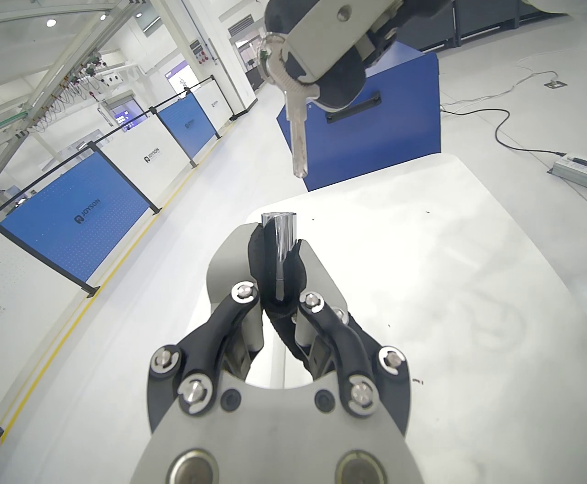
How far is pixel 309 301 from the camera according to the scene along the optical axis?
8.7 cm

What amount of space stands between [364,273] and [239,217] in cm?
181.2

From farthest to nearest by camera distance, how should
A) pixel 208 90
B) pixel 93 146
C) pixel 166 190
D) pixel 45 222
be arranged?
1. pixel 208 90
2. pixel 166 190
3. pixel 93 146
4. pixel 45 222

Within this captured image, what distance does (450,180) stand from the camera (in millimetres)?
458

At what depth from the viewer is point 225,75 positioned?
5048mm

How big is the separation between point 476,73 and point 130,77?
6642mm

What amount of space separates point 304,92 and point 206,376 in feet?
0.41

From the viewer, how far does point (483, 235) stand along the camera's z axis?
345 millimetres

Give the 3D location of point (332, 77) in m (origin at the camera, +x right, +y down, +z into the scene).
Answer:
(0.026, -0.084, 0.106)

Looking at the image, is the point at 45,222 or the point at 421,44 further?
the point at 421,44

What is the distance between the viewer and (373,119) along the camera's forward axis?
0.56 metres

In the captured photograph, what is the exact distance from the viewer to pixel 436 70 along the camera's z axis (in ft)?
1.53

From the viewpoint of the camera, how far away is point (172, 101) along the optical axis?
466.4cm

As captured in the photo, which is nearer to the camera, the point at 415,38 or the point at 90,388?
the point at 90,388

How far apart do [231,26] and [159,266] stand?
679.9 centimetres

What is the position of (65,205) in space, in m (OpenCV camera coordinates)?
(-2.413, -0.458, 2.315)

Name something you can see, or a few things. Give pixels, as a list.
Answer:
- key (297, 136)

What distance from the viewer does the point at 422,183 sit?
48.9 centimetres
